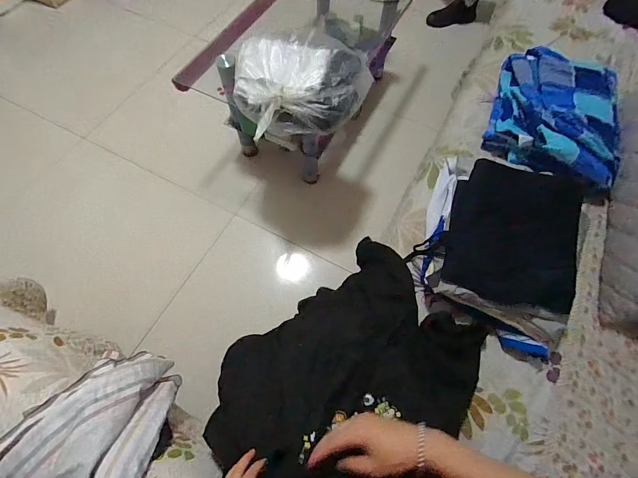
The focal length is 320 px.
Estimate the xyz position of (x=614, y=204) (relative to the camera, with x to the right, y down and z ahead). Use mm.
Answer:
(737, -88, 813)

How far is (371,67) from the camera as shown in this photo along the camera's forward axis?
4.415ft

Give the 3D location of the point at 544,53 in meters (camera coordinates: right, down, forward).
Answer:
(0.623, -0.514, 0.893)

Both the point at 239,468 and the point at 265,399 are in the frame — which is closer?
the point at 239,468

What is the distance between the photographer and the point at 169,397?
67.5 cm

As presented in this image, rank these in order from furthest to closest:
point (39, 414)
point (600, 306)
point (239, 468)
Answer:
point (600, 306), point (39, 414), point (239, 468)

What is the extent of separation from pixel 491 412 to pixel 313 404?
1.130 ft

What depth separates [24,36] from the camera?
1885 mm

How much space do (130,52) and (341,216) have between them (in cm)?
197.8

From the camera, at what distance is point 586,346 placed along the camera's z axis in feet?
2.187

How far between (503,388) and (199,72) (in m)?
1.174

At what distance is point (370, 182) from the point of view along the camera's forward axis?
55.55 inches

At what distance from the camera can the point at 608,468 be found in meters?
0.581

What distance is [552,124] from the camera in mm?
748

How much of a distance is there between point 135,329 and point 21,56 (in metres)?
1.946

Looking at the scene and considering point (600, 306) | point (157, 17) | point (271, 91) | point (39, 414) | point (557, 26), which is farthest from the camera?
point (157, 17)

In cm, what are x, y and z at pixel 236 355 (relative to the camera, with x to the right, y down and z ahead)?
(-17.6, 24.7, 68.6)

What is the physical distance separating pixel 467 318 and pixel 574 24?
116.7 cm

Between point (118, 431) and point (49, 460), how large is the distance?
0.315ft

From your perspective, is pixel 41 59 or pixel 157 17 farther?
pixel 157 17

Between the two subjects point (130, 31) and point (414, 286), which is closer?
point (414, 286)

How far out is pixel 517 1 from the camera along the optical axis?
121.7 cm

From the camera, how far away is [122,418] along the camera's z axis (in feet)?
1.903
